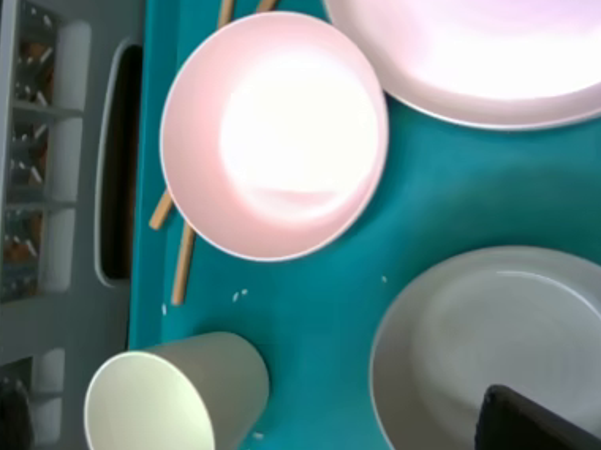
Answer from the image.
Operator: For a narrow frame that holds only half the photo, left or right, which half should go in so the cup is excluded?
Robot: right
Operator: In which direction, left or right, would the cup travel across the frame if it were brought toward the middle?
Robot: right
Operator: The white bowl located at <517, 318> lands on which side, right or left, if the image is flipped side-to-side?
Robot: left
